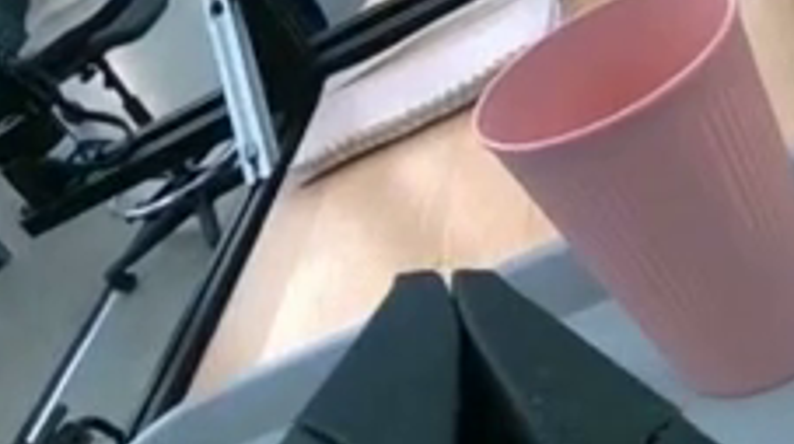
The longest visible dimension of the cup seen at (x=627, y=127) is 4.8 inches.
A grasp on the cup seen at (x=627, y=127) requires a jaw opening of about 2.6 inches.
